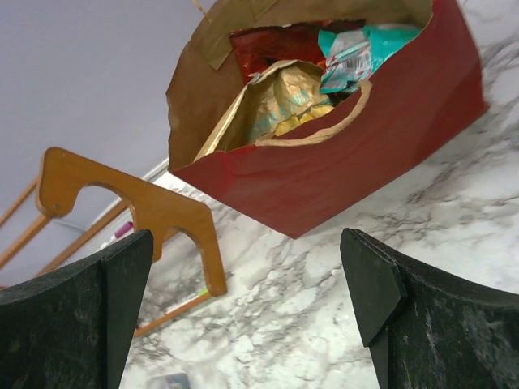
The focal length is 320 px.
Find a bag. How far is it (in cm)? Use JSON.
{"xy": [290, 181], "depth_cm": 32.4}
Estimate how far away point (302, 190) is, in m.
0.347
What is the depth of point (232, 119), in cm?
31.9
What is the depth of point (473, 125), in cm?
39.8
